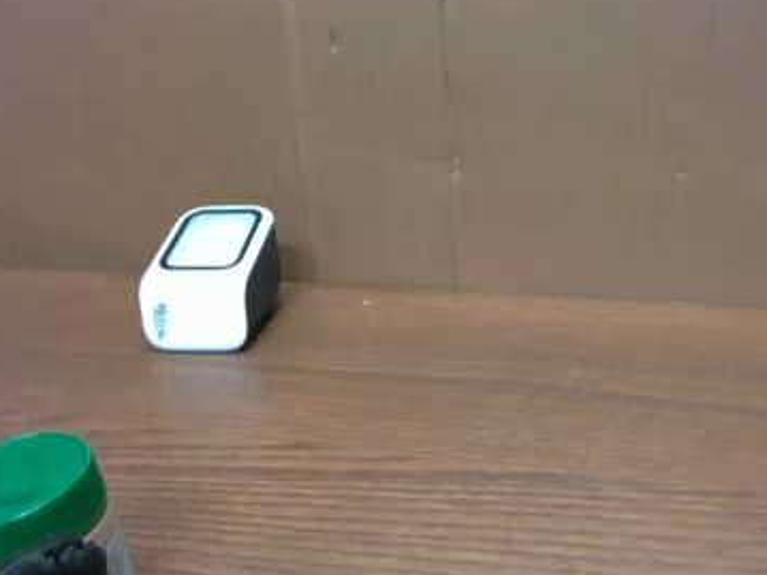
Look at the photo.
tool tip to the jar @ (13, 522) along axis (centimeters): 13.3
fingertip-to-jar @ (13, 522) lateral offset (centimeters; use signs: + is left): 17.2
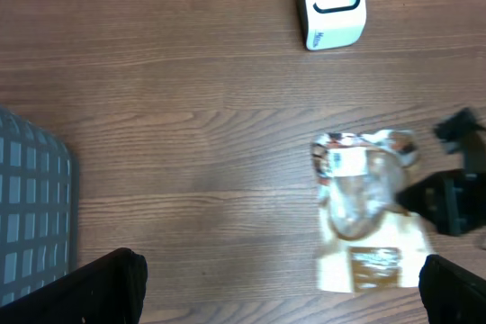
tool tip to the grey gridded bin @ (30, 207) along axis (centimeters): 18.2
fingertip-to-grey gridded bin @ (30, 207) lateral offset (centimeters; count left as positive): 26.7
